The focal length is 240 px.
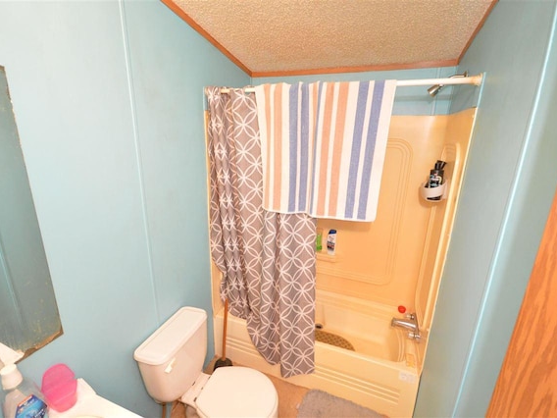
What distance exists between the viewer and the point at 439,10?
3.54 feet

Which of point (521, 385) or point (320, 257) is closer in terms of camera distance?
point (521, 385)

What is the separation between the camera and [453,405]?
93 cm

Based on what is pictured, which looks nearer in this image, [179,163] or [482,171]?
[482,171]

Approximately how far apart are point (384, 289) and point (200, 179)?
1.76m

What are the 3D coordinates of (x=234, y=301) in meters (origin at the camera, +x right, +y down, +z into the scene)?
(-0.34, 0.70, 1.77)

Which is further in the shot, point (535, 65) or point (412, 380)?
point (412, 380)

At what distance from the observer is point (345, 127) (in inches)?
48.3

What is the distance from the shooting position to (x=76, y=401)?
77cm

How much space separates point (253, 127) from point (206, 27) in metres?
0.57

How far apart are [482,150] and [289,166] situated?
818 millimetres

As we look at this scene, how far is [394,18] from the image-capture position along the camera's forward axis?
114cm

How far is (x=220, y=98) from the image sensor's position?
4.52 feet

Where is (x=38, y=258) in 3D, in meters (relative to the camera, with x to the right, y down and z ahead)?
(-0.77, 0.16, 0.71)

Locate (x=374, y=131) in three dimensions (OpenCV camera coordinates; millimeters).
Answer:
(466, -381, 1203)

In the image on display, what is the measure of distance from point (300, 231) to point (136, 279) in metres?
0.89

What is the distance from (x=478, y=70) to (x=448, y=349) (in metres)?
1.26

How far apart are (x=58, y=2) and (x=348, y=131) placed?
119 cm

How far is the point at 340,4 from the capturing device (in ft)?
3.39

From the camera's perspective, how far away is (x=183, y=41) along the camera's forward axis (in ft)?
3.93

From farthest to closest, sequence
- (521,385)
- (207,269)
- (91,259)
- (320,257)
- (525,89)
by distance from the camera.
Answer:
1. (320,257)
2. (207,269)
3. (91,259)
4. (525,89)
5. (521,385)

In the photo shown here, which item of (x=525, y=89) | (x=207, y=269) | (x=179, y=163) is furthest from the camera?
(x=207, y=269)

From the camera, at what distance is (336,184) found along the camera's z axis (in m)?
1.30
